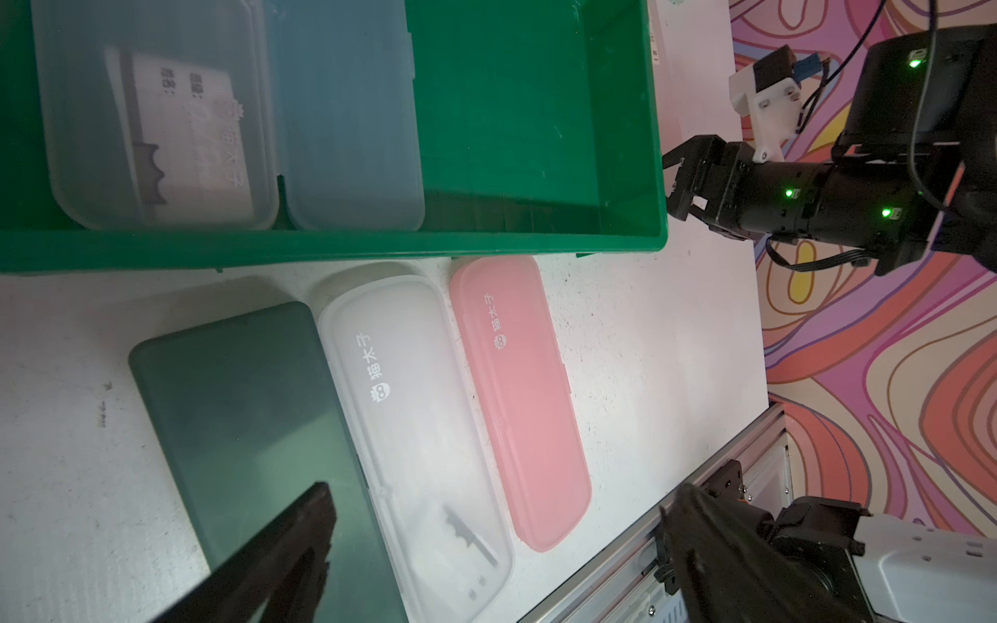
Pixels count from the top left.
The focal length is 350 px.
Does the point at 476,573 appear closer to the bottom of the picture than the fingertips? Yes.
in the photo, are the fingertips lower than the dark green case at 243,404 Yes.
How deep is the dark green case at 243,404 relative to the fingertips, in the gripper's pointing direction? That'd be 60 mm.
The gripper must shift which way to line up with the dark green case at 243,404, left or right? Easy: left.
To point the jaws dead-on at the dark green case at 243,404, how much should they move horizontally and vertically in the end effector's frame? Go 117 mm to the left and 21 mm down.
